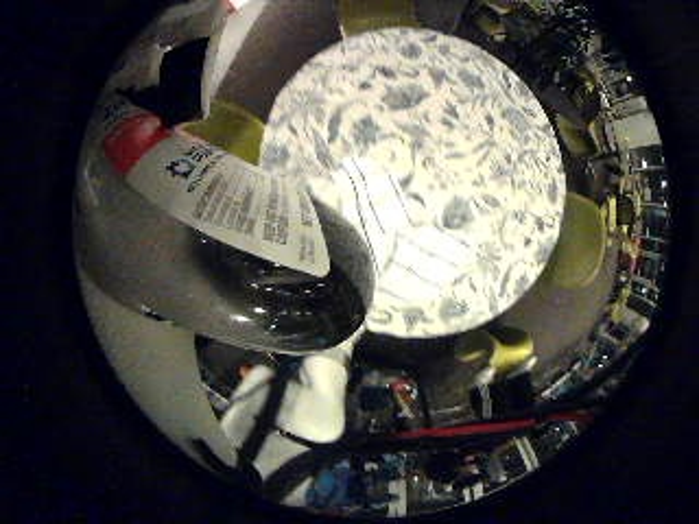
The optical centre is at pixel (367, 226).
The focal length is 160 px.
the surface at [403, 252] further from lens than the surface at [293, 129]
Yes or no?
no
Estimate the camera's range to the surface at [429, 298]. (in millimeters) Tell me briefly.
319 millimetres, roughly.
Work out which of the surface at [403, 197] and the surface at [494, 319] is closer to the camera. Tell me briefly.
The surface at [403, 197] is closer.
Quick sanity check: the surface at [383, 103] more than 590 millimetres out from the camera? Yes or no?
no
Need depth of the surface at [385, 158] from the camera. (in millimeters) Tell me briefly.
About 347 millimetres.
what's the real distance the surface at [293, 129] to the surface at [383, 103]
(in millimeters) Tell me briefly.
About 225 millimetres apart.
